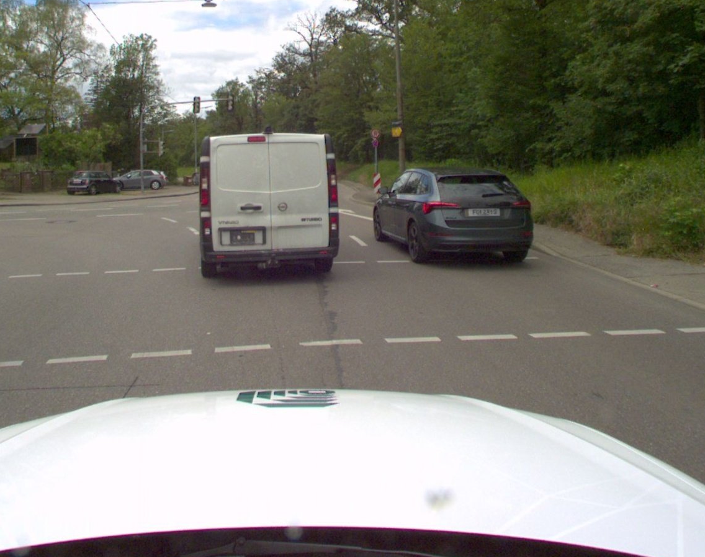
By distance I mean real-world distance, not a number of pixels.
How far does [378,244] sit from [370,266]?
259 cm

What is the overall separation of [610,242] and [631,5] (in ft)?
20.0

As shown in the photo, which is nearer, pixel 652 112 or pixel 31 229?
pixel 31 229

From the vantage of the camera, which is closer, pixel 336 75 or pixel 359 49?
pixel 359 49

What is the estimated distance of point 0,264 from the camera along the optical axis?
9.58m

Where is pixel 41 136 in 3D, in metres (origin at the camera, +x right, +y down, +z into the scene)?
(-21.23, -9.31, 37.54)

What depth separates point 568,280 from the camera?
26.9 feet

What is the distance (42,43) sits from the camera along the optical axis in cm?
4965

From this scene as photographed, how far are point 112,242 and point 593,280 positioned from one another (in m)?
8.91

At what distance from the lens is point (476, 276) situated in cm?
836

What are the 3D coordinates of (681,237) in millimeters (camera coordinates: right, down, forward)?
(4701, -668, 9528)

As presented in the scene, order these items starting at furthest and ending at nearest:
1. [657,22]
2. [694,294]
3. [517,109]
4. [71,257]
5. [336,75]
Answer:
[336,75]
[517,109]
[657,22]
[71,257]
[694,294]

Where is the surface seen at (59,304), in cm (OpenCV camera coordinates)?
(-341, 31, 674)

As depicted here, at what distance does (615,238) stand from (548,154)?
10687 millimetres

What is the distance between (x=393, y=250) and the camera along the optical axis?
10647 millimetres

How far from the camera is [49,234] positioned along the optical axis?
13246 millimetres

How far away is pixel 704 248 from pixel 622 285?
2.41 metres

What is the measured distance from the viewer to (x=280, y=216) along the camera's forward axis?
24.5 ft

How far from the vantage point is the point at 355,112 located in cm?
5402

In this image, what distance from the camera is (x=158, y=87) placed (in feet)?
168

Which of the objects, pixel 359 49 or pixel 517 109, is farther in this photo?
pixel 359 49

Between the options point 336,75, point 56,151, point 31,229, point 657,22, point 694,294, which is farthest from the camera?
point 336,75

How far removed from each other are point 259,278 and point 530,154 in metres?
19.3
